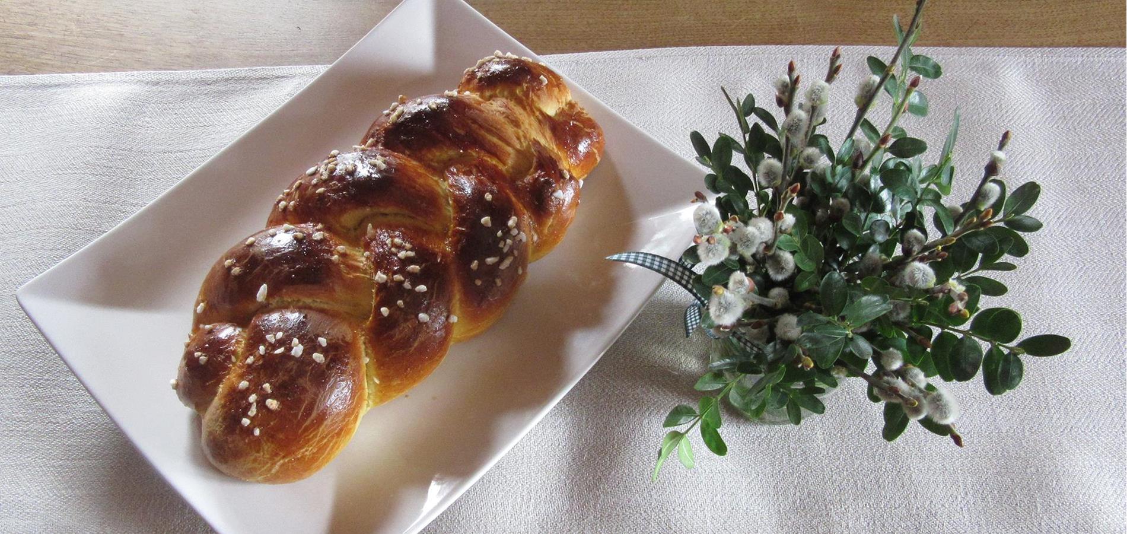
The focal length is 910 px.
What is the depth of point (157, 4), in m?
0.74
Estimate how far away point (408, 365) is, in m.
0.52
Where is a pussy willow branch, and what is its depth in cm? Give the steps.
Position in the image: (876, 382)
Edge pixels: (837, 361), (914, 403)
Apparent size = sqrt((914 - 837)^2 + (403 - 361)^2) = 88 px
Real size ≈ 3.9 cm
Depth = focal length * real size / apparent size = 910 * 3.9 / 88 = 40.3 cm
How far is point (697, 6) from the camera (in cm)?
74.0
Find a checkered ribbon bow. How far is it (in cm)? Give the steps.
Position in the image: (684, 283)
Edge pixels: (620, 253), (758, 352)
Apparent size = sqrt((758 - 620)^2 + (352 - 253)^2) = 170 px
Real size ≈ 9.1 cm
Depth = focal length * real size / apparent size = 910 * 9.1 / 170 = 48.7 cm
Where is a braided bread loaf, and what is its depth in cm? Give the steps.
Position in the image: (382, 266)
Edge pixels: (203, 438), (564, 87)
Apparent size = sqrt((564 - 203)^2 + (438 - 87)^2) = 504 px
Real size ≈ 29.3 cm
Depth = focal length * real size / apparent size = 910 * 29.3 / 504 = 52.9 cm
